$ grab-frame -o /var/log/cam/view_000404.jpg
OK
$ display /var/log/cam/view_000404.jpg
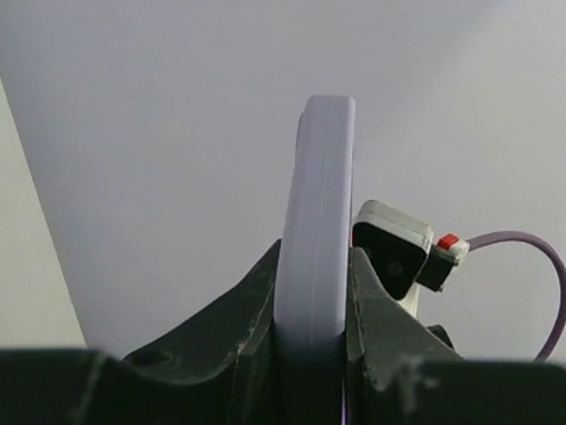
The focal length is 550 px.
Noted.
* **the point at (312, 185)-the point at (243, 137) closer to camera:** The point at (312, 185)
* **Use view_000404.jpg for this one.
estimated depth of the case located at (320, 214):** 10.7 centimetres
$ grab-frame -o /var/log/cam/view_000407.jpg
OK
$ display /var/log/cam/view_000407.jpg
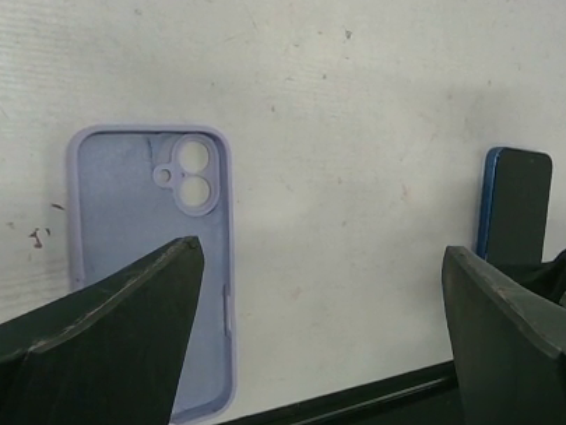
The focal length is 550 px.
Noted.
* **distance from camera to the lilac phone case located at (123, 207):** 26.9 centimetres
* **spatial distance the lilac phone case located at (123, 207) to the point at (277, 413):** 15.2 centimetres
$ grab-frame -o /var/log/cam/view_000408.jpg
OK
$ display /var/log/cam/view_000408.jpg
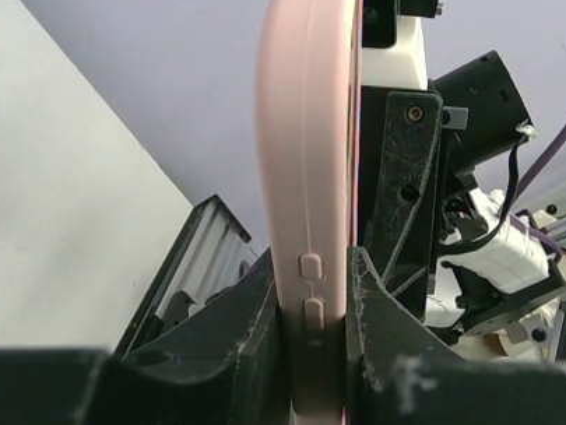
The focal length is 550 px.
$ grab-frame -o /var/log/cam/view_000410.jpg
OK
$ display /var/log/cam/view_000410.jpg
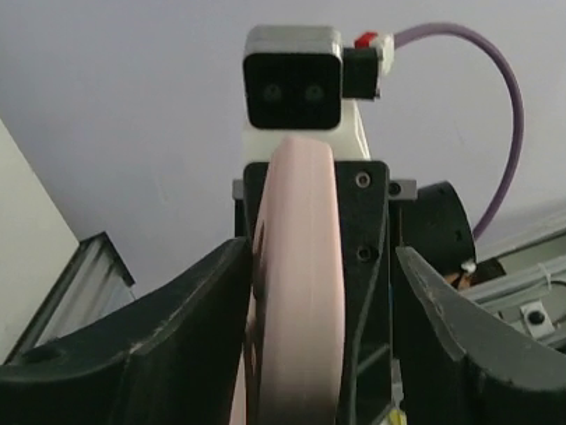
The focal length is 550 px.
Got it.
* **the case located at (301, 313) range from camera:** 10.6 centimetres
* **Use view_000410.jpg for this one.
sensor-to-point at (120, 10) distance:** 66.7 centimetres
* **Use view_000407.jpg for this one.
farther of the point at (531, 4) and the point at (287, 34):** The point at (531, 4)
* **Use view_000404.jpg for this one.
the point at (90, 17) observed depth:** 75.7 centimetres
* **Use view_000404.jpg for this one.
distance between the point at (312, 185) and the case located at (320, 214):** 0.8 centimetres
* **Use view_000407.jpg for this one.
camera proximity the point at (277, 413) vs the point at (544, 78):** The point at (277, 413)
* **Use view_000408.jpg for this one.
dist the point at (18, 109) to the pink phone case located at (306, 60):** 59.6 centimetres
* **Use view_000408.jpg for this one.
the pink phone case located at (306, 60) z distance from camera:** 7.0 centimetres
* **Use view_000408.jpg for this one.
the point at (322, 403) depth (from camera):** 11.4 centimetres
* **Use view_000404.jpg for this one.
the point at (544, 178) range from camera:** 83.0 centimetres
